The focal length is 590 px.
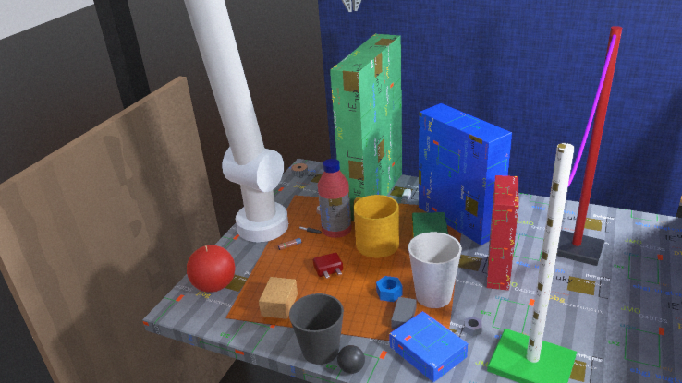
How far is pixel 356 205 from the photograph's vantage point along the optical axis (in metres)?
1.072

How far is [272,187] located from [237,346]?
30.8 cm

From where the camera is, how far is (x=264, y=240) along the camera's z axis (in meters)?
1.127

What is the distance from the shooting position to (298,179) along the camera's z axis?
1329 mm

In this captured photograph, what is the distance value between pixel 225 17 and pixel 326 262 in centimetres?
43.9

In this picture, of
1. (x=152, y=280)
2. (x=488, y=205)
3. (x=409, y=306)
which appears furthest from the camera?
(x=152, y=280)

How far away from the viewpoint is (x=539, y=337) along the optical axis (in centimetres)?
80.6

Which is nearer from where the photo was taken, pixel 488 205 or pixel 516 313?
pixel 516 313

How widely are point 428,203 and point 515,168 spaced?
14.30 inches

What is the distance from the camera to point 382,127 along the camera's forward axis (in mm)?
1147

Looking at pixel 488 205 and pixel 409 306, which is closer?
pixel 409 306

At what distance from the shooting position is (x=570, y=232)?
107.9 cm

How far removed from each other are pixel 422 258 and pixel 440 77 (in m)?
0.563

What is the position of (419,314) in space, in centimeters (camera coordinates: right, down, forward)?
(11.9, 18.7, 90.3)

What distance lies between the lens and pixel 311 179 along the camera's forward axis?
1325 millimetres

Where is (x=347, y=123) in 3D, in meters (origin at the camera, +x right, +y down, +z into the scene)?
(0.012, -0.122, 1.060)

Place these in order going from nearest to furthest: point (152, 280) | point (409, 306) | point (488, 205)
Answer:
point (409, 306), point (488, 205), point (152, 280)

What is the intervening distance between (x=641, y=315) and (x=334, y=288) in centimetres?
48.2

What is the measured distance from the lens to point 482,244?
42.66 inches

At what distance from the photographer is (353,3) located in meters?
1.237

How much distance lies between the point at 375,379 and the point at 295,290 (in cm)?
21.7

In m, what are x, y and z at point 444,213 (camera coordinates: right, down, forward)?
(0.192, 0.041, 1.112)
